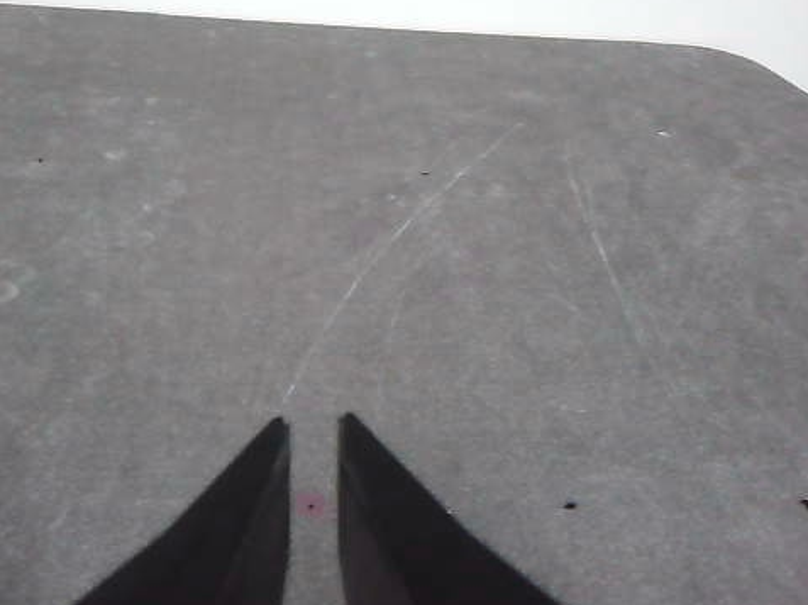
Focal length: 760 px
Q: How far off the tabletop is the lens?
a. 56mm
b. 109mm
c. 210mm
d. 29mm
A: c. 210mm
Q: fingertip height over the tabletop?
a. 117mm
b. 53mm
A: a. 117mm
